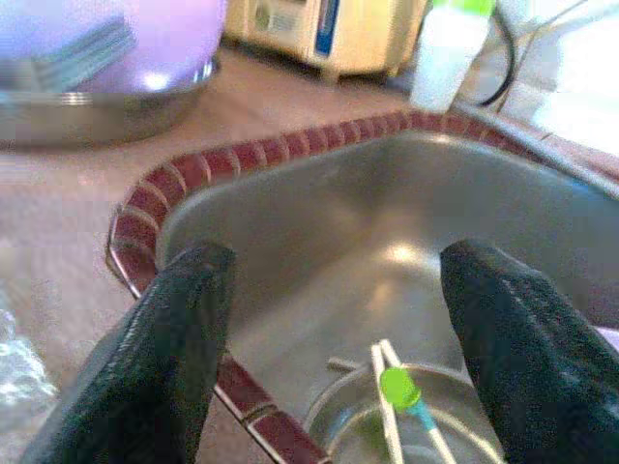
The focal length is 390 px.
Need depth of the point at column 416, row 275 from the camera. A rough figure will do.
367 mm
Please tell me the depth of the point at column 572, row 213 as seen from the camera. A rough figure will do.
303 mm
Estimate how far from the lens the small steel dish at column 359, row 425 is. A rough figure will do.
237 mm
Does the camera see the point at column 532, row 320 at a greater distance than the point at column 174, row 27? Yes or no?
No
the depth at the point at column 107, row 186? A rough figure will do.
163 mm
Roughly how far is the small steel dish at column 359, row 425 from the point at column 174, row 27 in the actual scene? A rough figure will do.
243 mm
